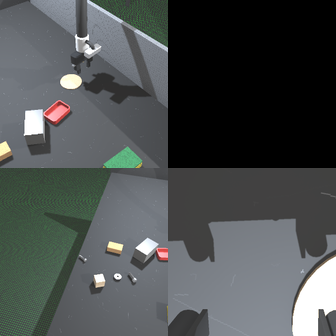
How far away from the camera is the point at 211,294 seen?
16.1 cm

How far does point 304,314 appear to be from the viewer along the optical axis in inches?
6.08

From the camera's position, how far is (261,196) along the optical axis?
0.488 feet

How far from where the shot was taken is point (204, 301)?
162 mm

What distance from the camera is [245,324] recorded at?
16.2cm

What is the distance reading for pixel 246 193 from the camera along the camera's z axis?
14.9 cm

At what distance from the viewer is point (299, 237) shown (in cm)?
15.1
